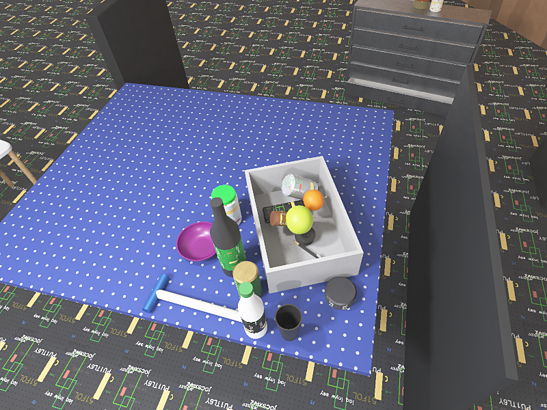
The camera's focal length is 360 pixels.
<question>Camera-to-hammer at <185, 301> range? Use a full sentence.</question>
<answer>From the lens, the hammer at <185, 301> is about 98.8 centimeters away.</answer>
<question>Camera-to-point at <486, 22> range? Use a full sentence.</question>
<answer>From the lens, the point at <486, 22> is about 202.4 centimeters away.</answer>
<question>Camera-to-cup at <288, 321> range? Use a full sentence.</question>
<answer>From the lens, the cup at <288, 321> is about 94.0 centimeters away.</answer>
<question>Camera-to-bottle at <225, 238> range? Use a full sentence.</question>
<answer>From the lens, the bottle at <225, 238> is about 90.4 centimeters away.</answer>
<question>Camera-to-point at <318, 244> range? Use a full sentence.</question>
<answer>From the lens, the point at <318, 244> is about 110.3 centimeters away.</answer>
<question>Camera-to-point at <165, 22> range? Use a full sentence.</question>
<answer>From the lens, the point at <165, 22> is about 208.1 centimeters away.</answer>
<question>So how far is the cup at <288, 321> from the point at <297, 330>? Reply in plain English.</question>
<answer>Straight-line distance, the cup at <288, 321> to the point at <297, 330>: 6.9 centimeters.</answer>
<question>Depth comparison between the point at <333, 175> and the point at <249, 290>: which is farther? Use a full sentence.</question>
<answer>Out of the point at <333, 175> and the point at <249, 290>, the one further from the camera is the point at <333, 175>.</answer>
